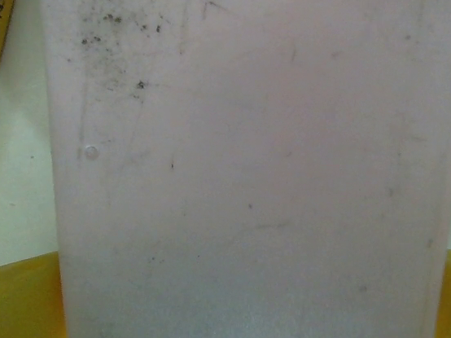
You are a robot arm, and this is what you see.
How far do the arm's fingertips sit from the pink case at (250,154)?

1.7 inches.

